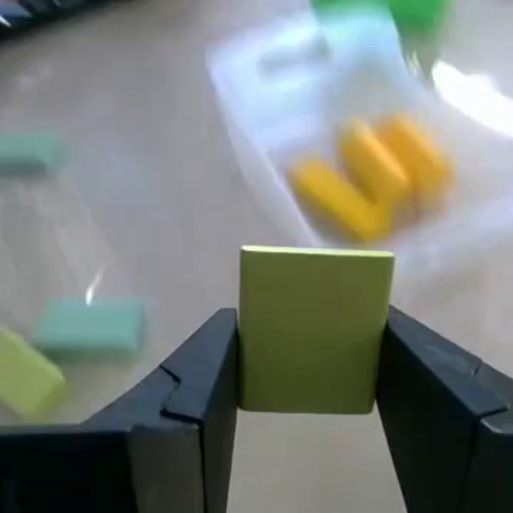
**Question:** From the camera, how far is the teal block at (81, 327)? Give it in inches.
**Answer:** Roughly 10.8 inches from the viewpoint.

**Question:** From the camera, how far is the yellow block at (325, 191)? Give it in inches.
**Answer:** Roughly 12.3 inches from the viewpoint.

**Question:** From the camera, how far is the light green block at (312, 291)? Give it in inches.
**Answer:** Roughly 3.6 inches from the viewpoint.

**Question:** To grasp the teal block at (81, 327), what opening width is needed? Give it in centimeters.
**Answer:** Close to 3.0 centimeters.

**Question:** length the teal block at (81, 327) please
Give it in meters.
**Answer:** 0.065 meters.

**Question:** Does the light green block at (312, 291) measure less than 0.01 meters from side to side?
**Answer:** no

